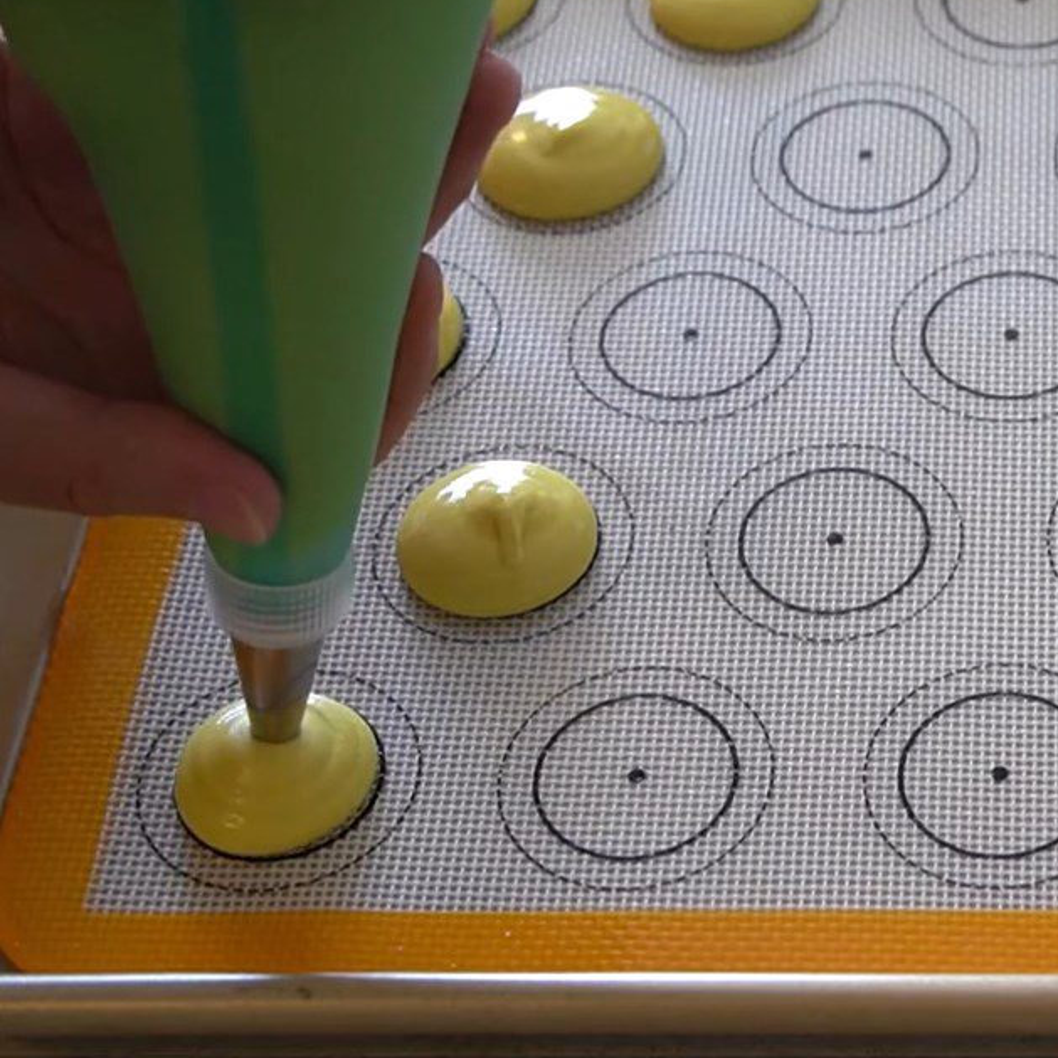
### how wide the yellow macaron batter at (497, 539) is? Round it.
A gripper closing on the yellow macaron batter at (497, 539) needs an opening of about 0.04 m.

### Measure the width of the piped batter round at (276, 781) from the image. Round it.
The estimated width of the piped batter round at (276, 781) is 0.04 m.

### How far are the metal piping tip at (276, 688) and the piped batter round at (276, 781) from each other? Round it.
The 3D distance between the metal piping tip at (276, 688) and the piped batter round at (276, 781) comes to 0.02 m.

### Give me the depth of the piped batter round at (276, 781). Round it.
The camera is separated from the piped batter round at (276, 781) by 0.59 m.

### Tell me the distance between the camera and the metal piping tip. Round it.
The z-distance from the camera to the metal piping tip is 0.58 m.

